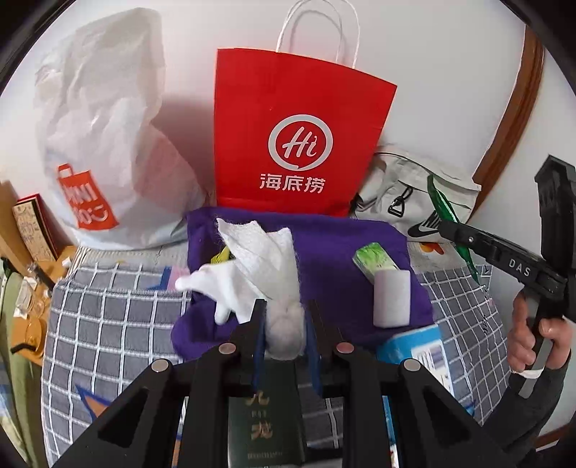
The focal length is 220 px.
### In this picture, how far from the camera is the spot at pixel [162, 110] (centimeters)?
Roughly 27.6 cm from the viewpoint.

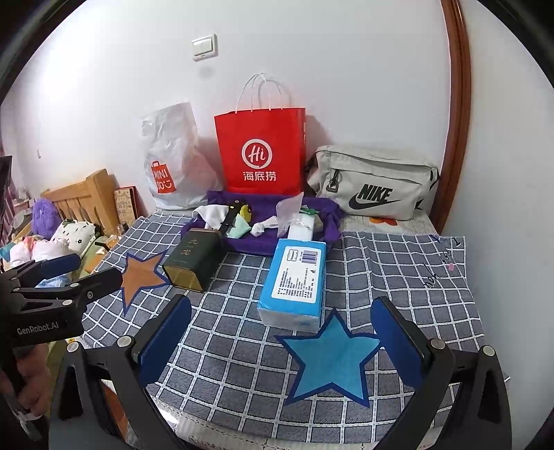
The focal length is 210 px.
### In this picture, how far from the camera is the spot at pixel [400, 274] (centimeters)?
Roughly 37.9 cm from the viewpoint.

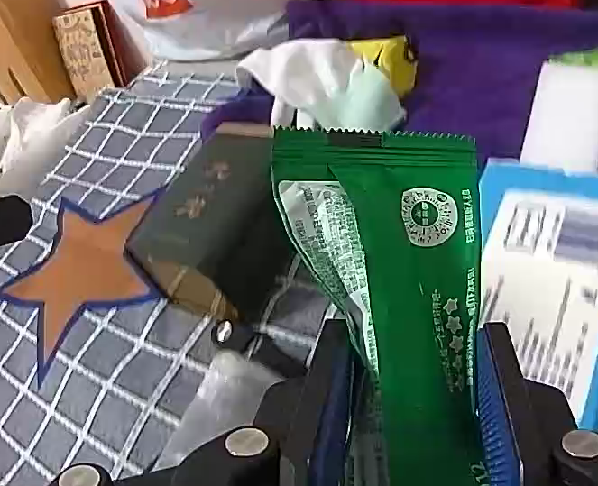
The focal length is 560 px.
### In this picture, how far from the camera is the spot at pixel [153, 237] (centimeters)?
Roughly 34.0 cm from the viewpoint.

